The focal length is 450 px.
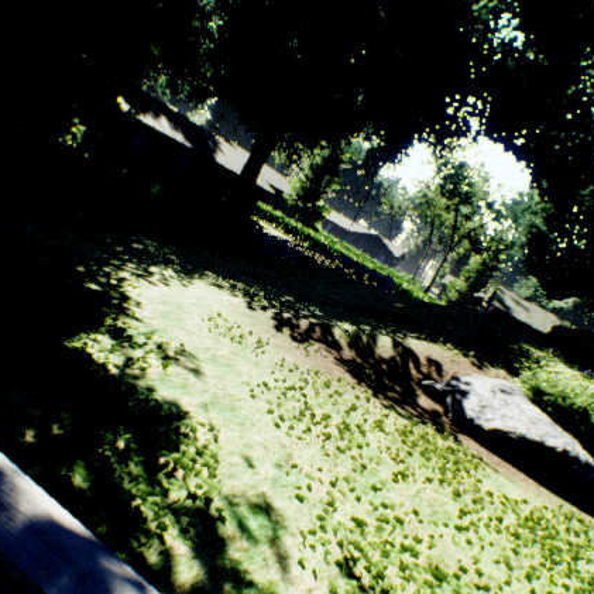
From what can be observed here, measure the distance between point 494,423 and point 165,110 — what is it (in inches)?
1613

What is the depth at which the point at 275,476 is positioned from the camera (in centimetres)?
500

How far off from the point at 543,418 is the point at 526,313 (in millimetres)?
41200

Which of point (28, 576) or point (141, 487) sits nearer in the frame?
point (28, 576)

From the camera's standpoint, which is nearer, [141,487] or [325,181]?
[141,487]

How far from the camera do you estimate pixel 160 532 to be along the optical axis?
332 cm

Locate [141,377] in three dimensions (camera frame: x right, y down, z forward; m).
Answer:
(-1.94, 1.03, 5.59)

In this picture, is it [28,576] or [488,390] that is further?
[488,390]

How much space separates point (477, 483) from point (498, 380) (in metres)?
4.73

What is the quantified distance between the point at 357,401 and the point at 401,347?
15.5ft

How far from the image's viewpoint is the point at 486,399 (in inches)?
443

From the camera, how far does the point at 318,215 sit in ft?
235

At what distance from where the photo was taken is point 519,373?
13.7 metres

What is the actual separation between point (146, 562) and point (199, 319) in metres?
5.99

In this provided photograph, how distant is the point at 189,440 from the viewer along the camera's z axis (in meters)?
4.77

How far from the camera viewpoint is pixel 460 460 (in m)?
8.30

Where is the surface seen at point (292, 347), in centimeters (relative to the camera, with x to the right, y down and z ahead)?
(-9, 118, 1005)

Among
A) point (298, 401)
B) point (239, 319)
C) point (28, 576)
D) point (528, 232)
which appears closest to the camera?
point (28, 576)

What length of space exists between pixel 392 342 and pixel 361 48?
29.9m

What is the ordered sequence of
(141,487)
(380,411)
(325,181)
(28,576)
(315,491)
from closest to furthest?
(28,576)
(141,487)
(315,491)
(380,411)
(325,181)

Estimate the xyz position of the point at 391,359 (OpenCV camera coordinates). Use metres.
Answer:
(2.64, 1.78, 12.48)

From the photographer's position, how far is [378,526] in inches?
196

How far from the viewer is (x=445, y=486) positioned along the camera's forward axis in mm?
7117
